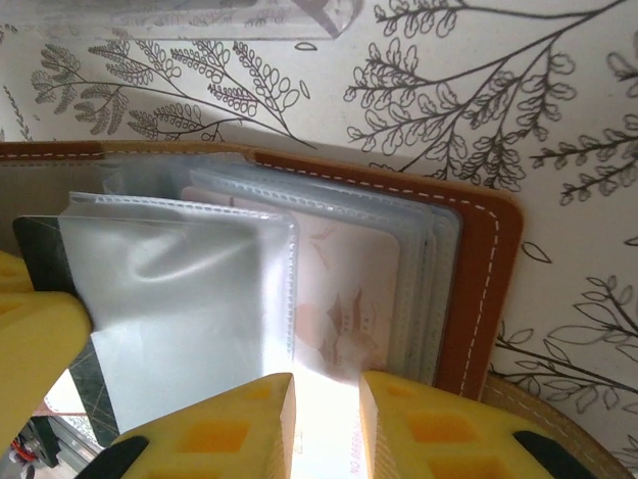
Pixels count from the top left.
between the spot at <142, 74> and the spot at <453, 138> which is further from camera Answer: The spot at <142, 74>
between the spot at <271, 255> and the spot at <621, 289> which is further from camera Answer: The spot at <271, 255>
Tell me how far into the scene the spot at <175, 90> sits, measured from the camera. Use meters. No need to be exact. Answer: 0.10 meters
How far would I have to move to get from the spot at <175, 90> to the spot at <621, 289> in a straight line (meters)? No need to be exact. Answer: 0.11 meters
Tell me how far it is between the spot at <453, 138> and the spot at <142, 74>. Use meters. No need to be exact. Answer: 0.08 meters
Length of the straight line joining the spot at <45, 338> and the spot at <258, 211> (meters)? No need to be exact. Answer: 0.06 meters
